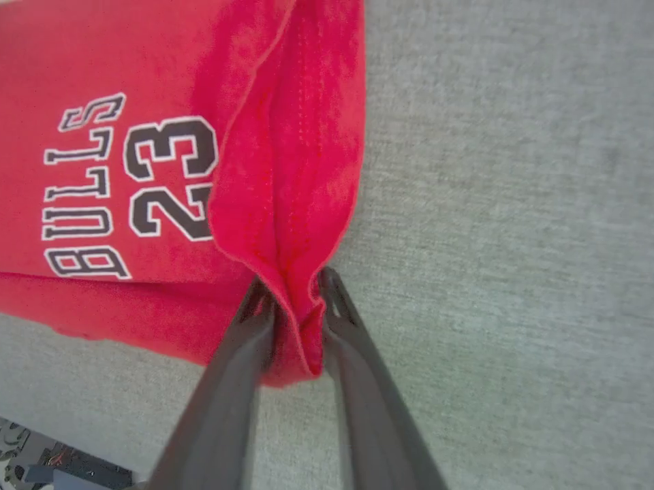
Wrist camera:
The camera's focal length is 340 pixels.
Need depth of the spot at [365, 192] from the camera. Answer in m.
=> I'd say 0.098 metres.
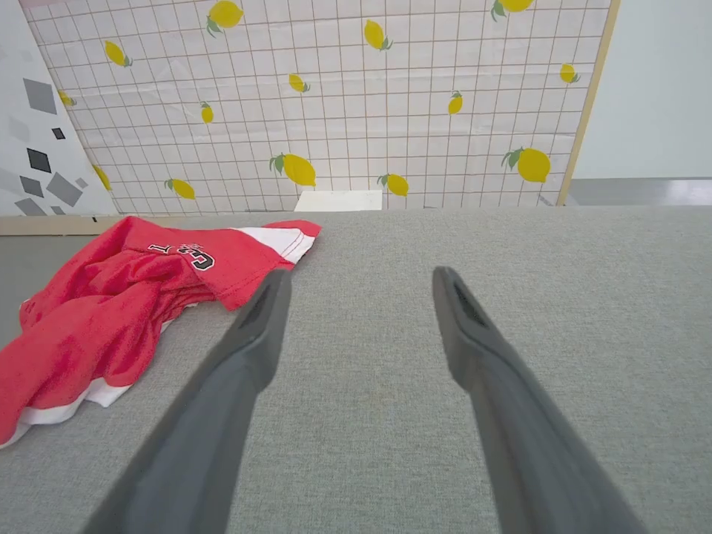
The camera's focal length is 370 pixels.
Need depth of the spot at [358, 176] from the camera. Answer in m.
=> I'd say 0.917 metres.
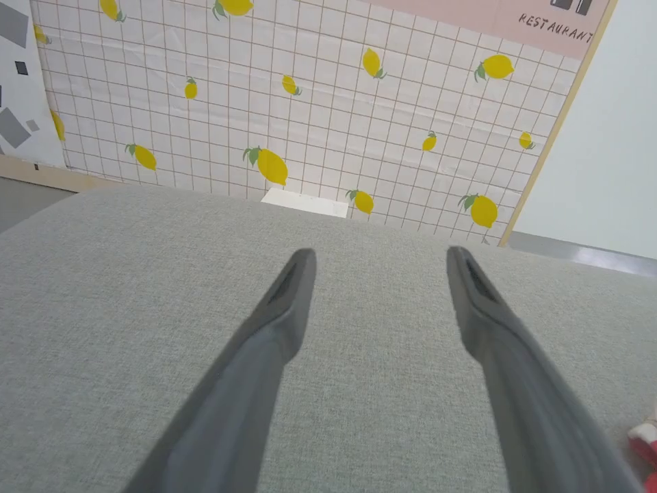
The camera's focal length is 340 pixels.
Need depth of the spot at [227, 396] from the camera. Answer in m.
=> I'd say 0.065 metres.
